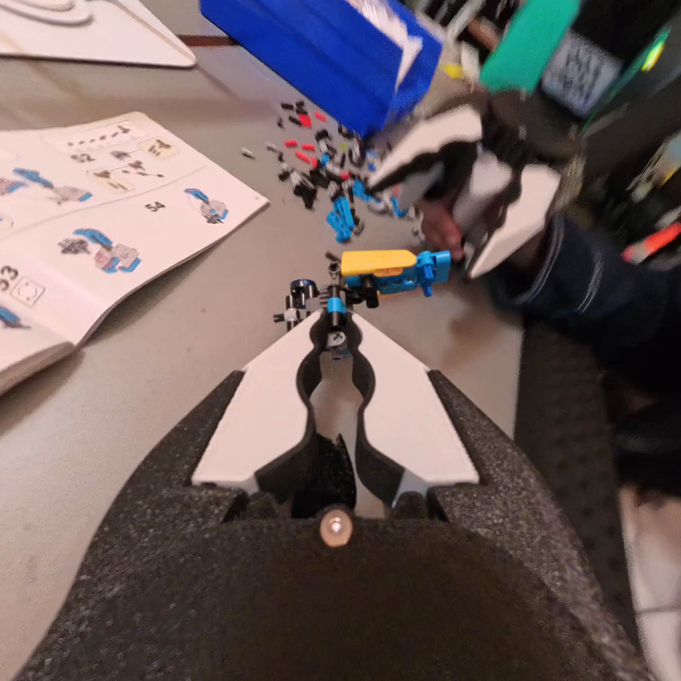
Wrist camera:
**the point at (25, 542) or the point at (325, 391) nearer to camera**
The point at (25, 542)

**Out of the small blue-and-yellow brick model located at (383, 272) and the point at (614, 375), which one is the farther away?**
The point at (614, 375)

**At what distance from the camera does the point at (84, 382) appear (centimeters)? Round it.**
14 cm

